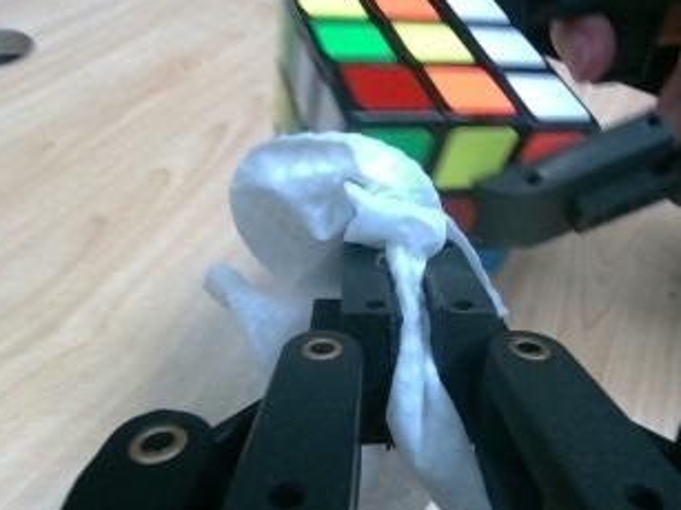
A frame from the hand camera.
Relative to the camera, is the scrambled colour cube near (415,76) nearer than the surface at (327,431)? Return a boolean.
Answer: False
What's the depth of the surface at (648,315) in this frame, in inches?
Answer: 8.9 inches
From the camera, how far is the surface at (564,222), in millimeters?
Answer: 105 millimeters
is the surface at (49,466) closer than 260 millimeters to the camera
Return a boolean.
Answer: True
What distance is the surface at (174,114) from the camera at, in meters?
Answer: 0.287 meters
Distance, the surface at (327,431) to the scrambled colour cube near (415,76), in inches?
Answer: 2.8 inches
